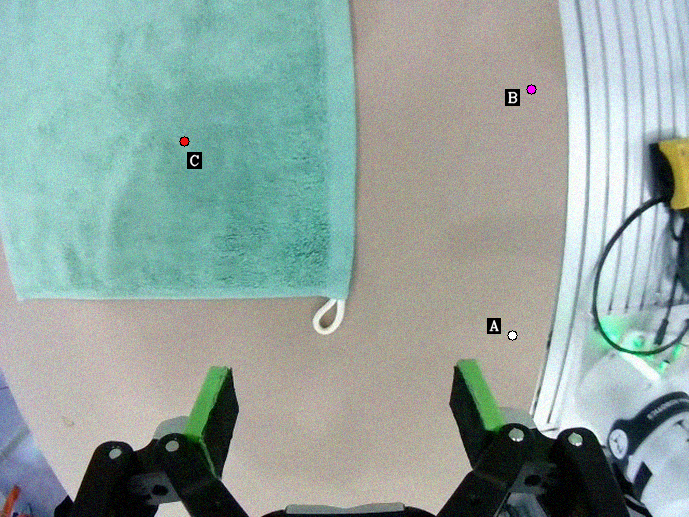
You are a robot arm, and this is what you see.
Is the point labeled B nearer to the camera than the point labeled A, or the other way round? point labeled B
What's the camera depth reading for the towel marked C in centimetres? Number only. 25.0
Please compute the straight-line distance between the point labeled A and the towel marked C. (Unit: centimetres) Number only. 28.6
